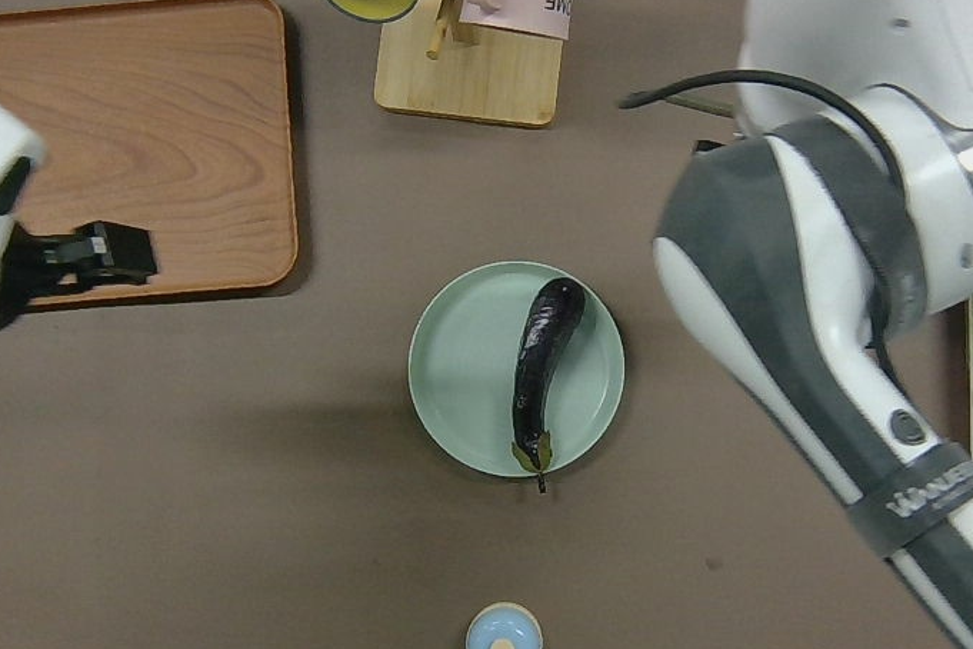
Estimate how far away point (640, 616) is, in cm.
83.3
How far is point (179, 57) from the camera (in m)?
0.872
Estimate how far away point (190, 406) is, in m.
0.847
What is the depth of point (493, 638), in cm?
79.2
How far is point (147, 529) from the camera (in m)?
0.837
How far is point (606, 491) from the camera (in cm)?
84.3
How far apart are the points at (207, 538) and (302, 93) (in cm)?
39.9
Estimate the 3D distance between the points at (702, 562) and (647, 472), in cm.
9.0
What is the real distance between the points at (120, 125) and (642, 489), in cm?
56.0
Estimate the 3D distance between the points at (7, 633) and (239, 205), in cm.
41.1
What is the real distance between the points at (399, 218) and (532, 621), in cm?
36.7
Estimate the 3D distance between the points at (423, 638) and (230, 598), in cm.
17.0
